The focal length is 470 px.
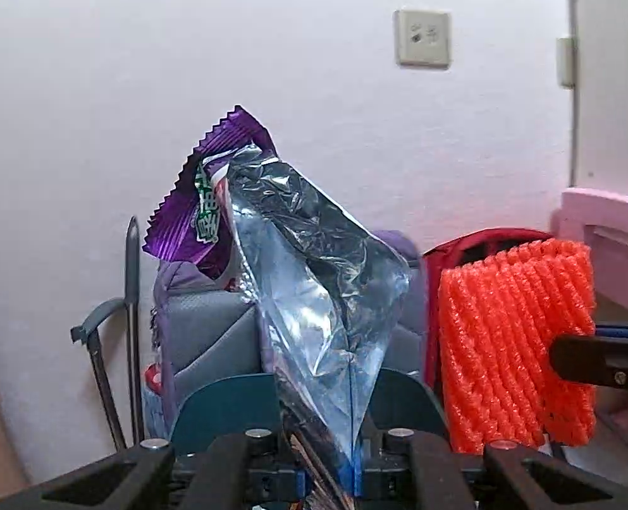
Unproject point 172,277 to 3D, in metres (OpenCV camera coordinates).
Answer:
(-0.136, 0.020, 0.440)

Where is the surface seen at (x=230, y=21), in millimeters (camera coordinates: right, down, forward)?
(-111, -310, 562)

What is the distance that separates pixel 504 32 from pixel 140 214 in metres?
0.600

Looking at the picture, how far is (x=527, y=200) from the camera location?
709 millimetres

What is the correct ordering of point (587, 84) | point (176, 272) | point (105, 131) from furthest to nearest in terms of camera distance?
point (587, 84) > point (105, 131) > point (176, 272)

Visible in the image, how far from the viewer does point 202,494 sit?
7.0 centimetres

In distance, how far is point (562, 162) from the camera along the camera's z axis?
2.305 ft

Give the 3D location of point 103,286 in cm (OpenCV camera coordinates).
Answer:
(-29.7, 4.0, 61.7)

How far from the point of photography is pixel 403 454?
0.095m

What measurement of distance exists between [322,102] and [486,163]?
0.267 m

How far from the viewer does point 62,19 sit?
51.0 cm

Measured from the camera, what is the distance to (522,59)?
2.117 feet

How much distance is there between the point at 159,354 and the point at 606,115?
0.704 m

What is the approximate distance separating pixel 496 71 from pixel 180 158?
0.477 m

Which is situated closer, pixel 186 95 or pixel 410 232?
pixel 186 95

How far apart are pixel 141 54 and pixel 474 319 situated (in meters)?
0.564

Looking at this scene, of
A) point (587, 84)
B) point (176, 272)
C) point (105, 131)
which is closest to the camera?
point (176, 272)

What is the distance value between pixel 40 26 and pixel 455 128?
0.607 m

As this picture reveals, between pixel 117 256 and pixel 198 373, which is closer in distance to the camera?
pixel 198 373

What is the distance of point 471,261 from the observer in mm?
641

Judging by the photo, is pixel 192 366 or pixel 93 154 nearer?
pixel 192 366

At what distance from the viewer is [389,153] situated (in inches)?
25.57

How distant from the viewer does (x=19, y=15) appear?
49.0 cm
